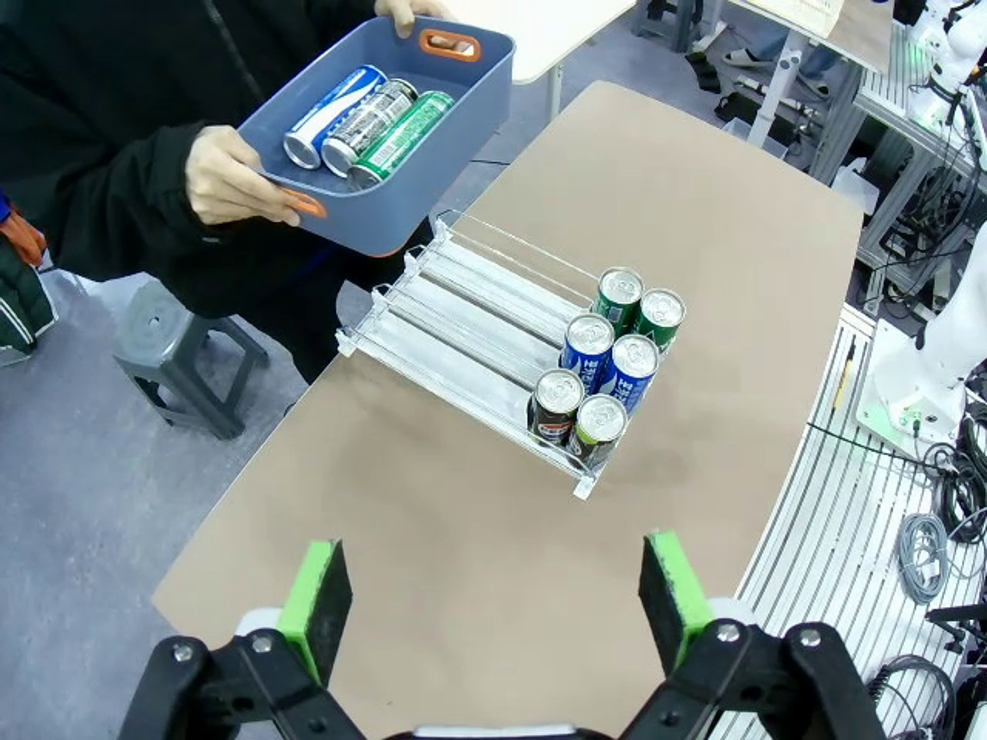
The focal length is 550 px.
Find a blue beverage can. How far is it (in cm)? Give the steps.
Pixel: (633, 366)
Edges: (610, 361), (650, 381)
Size in the image = sqrt((650 - 610)^2 + (381 - 361)^2) = 45 px
Real size: about 4.8 cm
Depth = focal length * real size / size in the image = 550 * 4.8 / 45 = 58.7 cm
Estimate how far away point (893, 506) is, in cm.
75.7
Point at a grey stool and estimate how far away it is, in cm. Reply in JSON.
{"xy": [159, 335], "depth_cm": 128.7}
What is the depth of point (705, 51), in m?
2.53
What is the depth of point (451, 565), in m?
0.61
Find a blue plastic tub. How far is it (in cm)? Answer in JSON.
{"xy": [372, 222], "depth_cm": 49.1}
